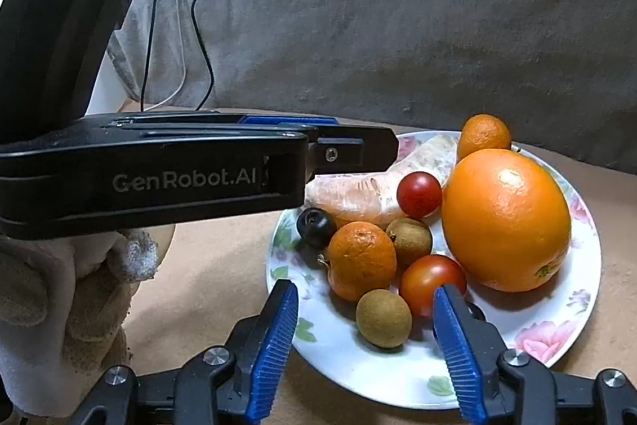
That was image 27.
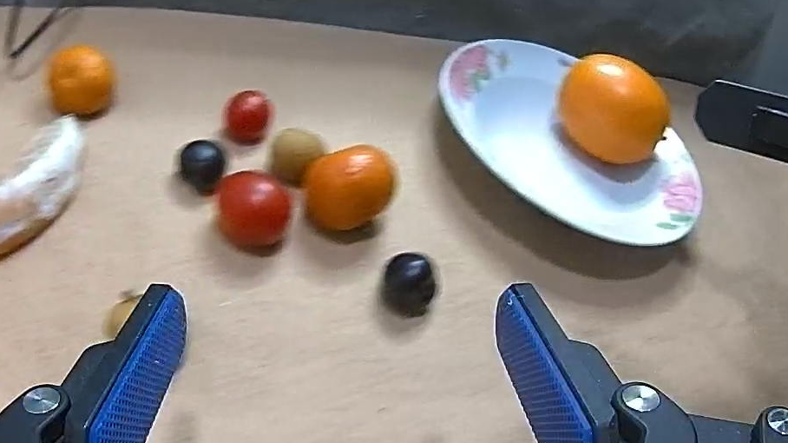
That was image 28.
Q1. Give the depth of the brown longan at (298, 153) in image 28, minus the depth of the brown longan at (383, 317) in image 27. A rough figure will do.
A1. 10 centimetres.

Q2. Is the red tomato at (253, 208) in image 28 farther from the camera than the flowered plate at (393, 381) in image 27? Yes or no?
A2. Yes.

